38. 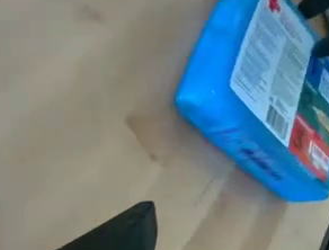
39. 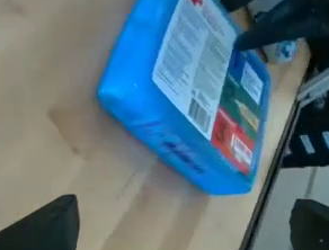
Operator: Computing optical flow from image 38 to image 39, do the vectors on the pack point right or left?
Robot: Left.
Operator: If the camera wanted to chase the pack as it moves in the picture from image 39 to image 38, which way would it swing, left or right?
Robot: Right.
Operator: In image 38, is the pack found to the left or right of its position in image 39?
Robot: Right.
